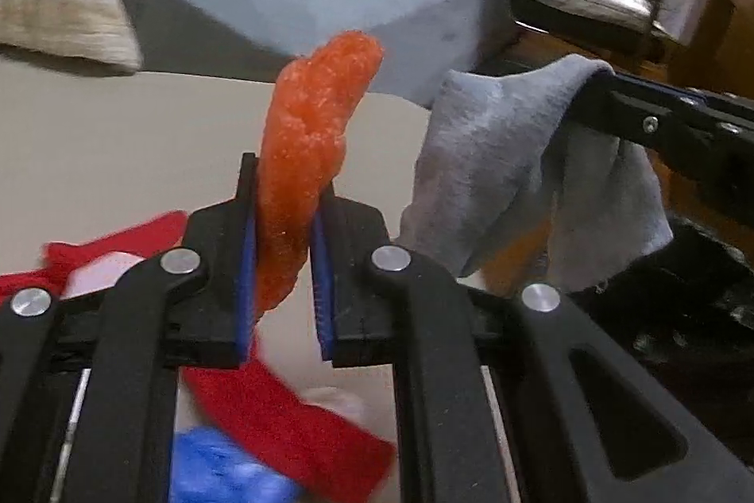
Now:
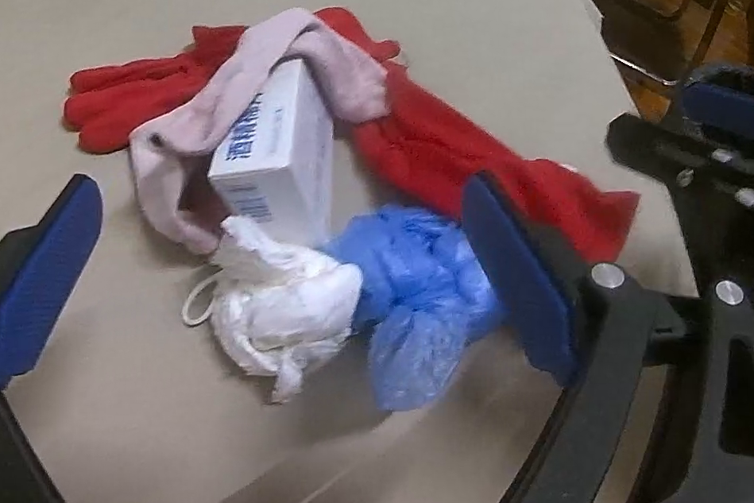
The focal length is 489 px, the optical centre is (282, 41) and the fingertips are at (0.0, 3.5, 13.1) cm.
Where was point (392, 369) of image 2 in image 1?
out of view
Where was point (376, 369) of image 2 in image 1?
out of view
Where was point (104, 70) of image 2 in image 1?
out of view
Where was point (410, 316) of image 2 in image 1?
out of view
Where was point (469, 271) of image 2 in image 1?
[252, 485]
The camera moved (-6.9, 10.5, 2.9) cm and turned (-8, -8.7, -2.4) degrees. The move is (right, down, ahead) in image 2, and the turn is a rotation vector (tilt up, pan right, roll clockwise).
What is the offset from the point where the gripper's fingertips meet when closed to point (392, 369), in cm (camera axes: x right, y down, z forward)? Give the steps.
Match in image 1: out of view, so can't triangulate
Depth ≈ 12.6 cm
Right of the camera ≈ 3.5 cm
Down from the camera ≈ 10.4 cm
Offset = (right, down, depth) − fingertips = (3.5, 10.4, 12.6) − (0.0, 3.5, 13.1) = (3.5, 6.9, -0.5) cm
Between the fingers? no
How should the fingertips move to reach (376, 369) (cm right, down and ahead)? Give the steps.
Match in image 1: out of view, so can't triangulate
Depth ≈ 12.6 cm
Right of the camera ≈ 2.9 cm
Down from the camera ≈ 10.3 cm
Offset = (right, down, depth) − fingertips = (2.9, 10.3, 12.6) − (0.0, 3.5, 13.1) = (2.9, 6.8, -0.5) cm
Between the fingers? no
